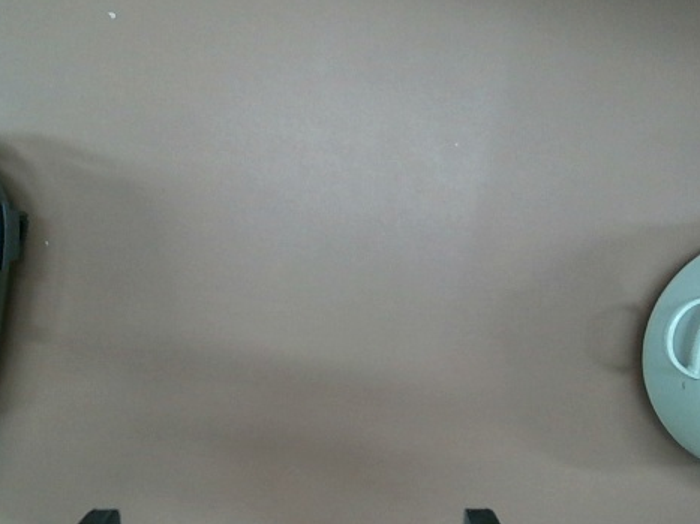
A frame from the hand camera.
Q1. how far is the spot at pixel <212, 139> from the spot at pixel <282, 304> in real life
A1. 0.185 m

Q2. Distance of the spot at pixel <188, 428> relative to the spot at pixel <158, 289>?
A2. 0.155 m

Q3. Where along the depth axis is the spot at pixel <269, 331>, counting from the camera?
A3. 0.611 m

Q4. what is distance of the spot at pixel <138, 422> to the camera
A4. 0.614 m

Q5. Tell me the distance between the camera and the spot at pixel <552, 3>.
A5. 0.602 m

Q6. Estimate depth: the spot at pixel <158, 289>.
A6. 0.609 m

